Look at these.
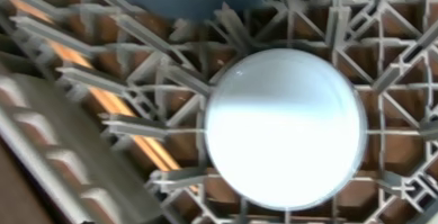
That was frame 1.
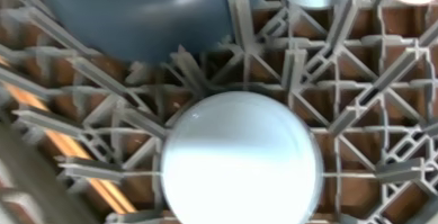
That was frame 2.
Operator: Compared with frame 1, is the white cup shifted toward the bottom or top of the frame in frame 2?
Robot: bottom
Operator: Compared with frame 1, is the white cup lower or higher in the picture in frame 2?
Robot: lower
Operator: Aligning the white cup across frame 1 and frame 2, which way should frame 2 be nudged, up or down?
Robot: up
